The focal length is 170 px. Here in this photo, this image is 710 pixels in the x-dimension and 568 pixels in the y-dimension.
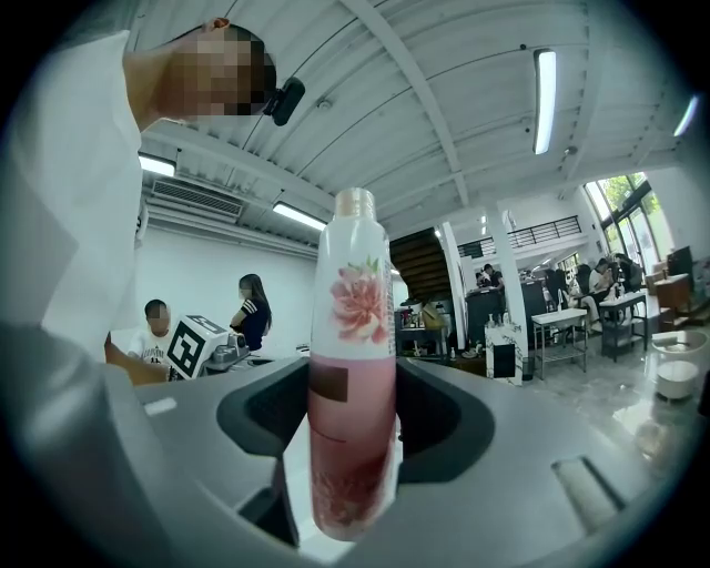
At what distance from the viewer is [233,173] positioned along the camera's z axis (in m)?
1.586

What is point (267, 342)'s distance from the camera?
2.756 meters

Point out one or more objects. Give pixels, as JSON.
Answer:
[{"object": "pink flowery bottle", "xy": [355, 376]}]

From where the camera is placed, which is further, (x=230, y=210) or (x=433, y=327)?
(x=433, y=327)

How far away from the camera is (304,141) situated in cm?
140.3

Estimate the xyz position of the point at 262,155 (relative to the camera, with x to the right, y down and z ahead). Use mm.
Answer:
(-1043, -1369, 1464)

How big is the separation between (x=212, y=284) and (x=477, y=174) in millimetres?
4424

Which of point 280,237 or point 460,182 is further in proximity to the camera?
point 280,237

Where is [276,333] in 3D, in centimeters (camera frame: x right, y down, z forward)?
(-151.5, 103.9, 293.0)

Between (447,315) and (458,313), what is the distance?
443mm

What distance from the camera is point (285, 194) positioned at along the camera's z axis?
2.152 m

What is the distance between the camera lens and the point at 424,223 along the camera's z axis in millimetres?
2873

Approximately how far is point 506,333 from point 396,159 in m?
2.500

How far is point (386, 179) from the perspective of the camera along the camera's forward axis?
2.083 metres

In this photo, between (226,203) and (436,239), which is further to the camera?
(436,239)

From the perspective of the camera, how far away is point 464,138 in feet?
4.418

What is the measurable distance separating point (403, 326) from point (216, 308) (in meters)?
3.228

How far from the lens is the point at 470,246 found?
6915mm
